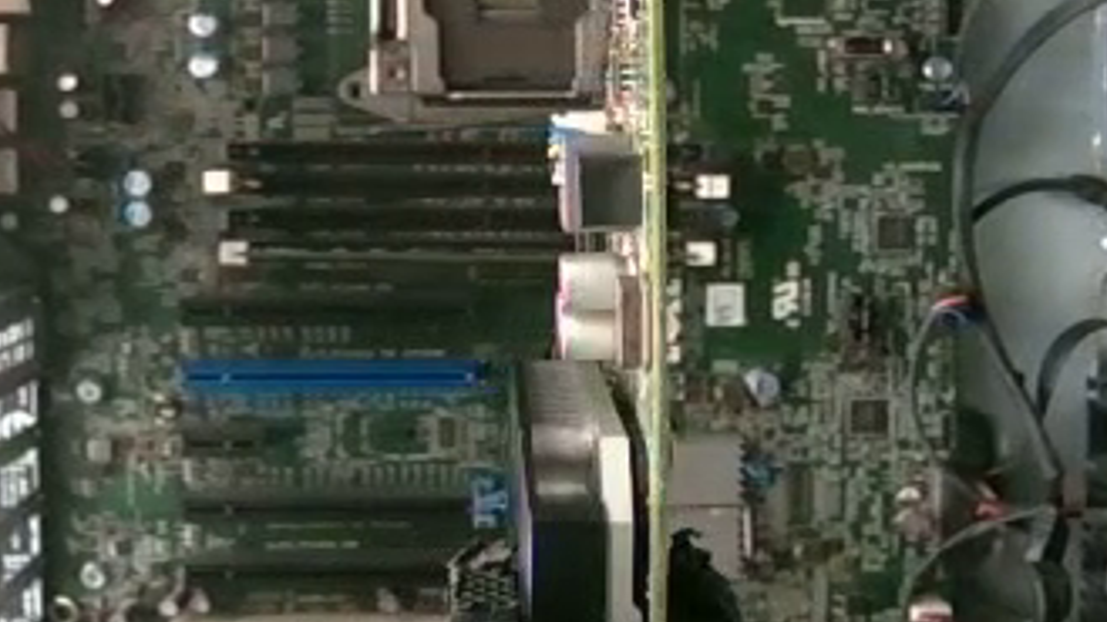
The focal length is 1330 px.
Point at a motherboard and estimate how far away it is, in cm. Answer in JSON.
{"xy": [304, 82], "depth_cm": 40.8}
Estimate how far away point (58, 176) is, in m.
0.403
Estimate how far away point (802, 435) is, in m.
0.419
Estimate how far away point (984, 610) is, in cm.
42.2
